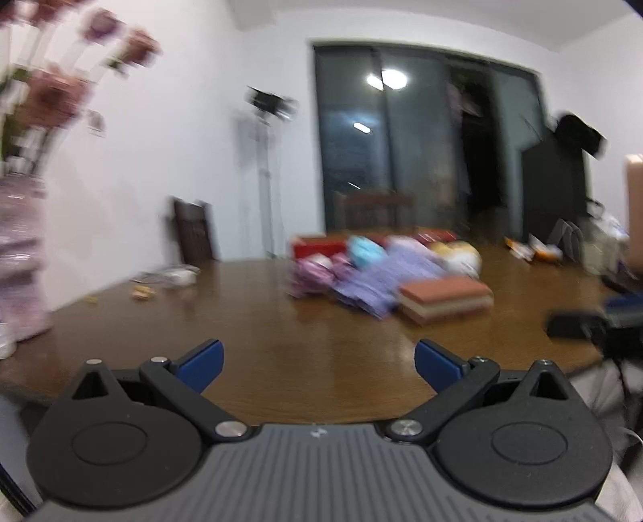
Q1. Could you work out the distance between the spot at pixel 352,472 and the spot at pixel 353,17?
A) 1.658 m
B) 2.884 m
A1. B

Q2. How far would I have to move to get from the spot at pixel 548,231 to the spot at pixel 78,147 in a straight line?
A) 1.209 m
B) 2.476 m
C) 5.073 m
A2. A

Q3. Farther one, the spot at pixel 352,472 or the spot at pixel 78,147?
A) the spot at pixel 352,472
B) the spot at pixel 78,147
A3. B

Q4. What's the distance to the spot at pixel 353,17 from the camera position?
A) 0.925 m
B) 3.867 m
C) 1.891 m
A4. C

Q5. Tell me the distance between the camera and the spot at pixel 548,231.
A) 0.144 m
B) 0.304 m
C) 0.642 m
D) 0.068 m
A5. C

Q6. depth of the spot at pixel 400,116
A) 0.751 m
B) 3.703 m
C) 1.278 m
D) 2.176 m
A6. D

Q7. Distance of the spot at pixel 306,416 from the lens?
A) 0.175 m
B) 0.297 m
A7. A

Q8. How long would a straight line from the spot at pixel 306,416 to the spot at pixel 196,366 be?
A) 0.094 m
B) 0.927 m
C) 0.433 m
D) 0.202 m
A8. A

